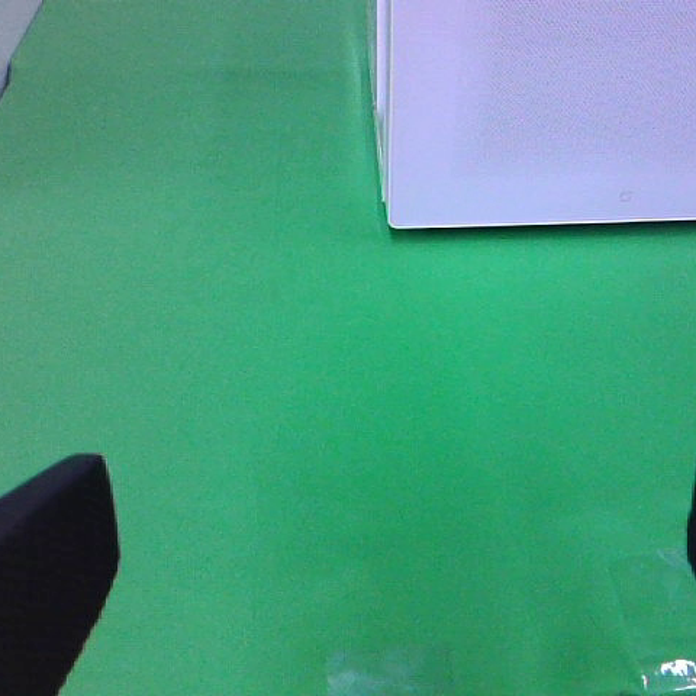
Query: Which ways, and how much each, should the gripper shift so its fingertips land on the shiny scrap at (670, 674)?
Result: Right 12.8 centimeters, then down 21.0 centimeters, then forward 15.8 centimeters.
Query: For the next grasp on the microwave at (627, 131), shift left or shift right?
Result: Right.
Query: How far vertically does the microwave at (627, 131) sit from the gripper's forward line, in the gripper's own frame?
Result: Up 1.7 centimeters.
